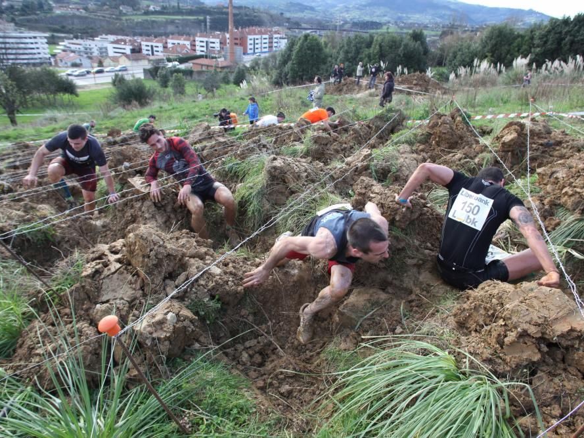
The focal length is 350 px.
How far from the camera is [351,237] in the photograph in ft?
8.35

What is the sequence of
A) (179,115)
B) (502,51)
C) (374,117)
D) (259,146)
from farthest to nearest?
1. (502,51)
2. (179,115)
3. (374,117)
4. (259,146)

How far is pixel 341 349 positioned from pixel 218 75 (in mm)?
40245

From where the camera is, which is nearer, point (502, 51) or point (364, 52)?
point (502, 51)

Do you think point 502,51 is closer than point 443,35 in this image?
Yes

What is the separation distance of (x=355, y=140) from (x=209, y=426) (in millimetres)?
5292

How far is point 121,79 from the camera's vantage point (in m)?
29.3

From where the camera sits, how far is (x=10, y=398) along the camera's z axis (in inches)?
79.1

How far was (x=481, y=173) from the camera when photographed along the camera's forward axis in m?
3.10

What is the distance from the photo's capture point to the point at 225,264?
3.19 m

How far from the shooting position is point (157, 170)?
454 cm

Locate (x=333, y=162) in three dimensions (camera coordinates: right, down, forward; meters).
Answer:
(0.64, -0.87, 5.29)

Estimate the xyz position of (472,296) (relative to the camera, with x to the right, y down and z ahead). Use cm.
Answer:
(127, 55, 240)

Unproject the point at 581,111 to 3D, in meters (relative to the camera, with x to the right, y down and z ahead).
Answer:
(6.32, -2.36, 7.37)

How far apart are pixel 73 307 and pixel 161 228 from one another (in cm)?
192

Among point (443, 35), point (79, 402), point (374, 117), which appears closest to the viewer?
point (79, 402)

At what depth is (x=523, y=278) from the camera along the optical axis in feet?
10.2

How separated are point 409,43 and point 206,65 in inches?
1666

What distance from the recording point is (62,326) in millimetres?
2347

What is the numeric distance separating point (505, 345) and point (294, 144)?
4834mm

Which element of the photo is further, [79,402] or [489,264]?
[489,264]

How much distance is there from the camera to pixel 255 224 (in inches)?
173

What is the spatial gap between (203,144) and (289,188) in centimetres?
263
